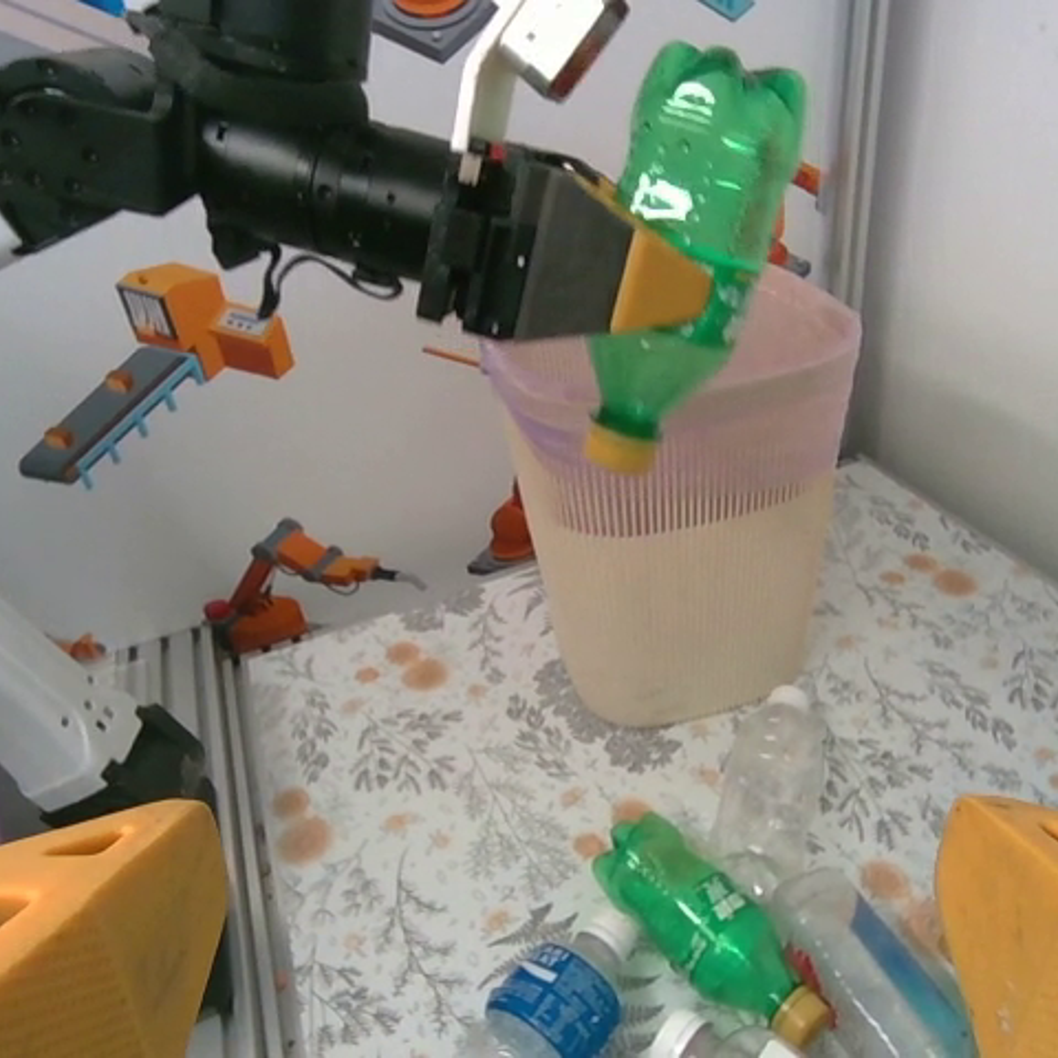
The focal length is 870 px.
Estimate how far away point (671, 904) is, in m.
0.51
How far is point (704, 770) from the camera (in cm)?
66.0
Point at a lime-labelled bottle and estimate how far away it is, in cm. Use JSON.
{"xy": [702, 924], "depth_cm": 49.6}
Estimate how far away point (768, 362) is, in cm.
70.3
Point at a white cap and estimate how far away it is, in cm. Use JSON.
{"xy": [684, 1026], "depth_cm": 46.4}
